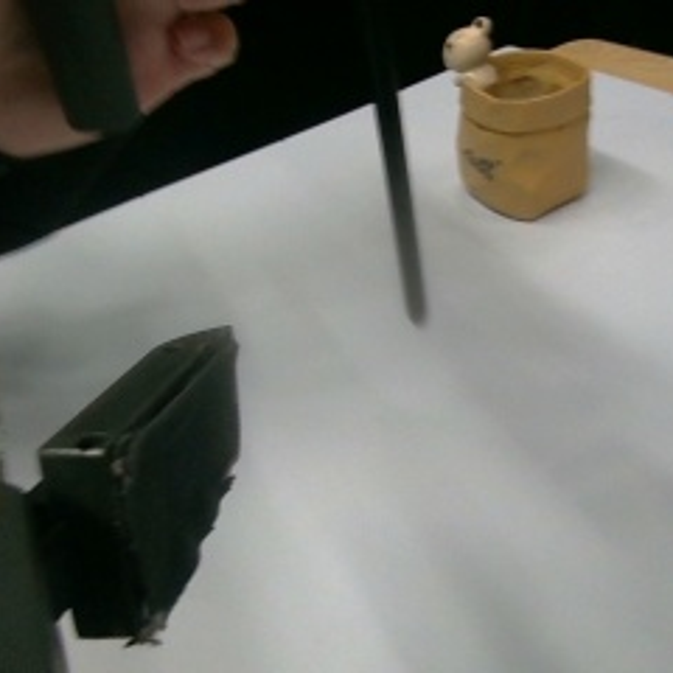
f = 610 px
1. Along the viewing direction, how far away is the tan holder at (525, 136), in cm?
33.2
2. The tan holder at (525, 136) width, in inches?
2.9
